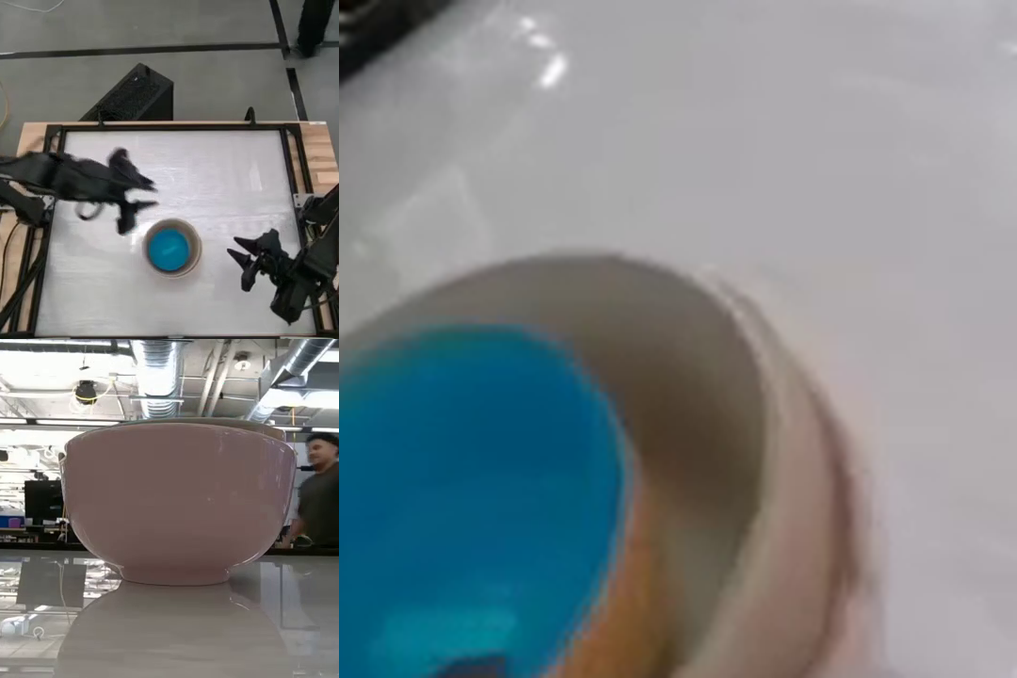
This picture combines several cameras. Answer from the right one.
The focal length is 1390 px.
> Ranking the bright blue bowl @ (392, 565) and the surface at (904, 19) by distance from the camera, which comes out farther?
The farther one is the surface at (904, 19).
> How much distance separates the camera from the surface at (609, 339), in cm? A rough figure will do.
Approximately 33 centimetres.
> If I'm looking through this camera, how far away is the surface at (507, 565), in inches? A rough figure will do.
That's 12 inches.
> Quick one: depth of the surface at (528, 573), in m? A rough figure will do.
It's 0.30 metres away.
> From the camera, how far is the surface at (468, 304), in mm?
I'd say 337 millimetres.
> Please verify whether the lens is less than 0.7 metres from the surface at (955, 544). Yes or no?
yes
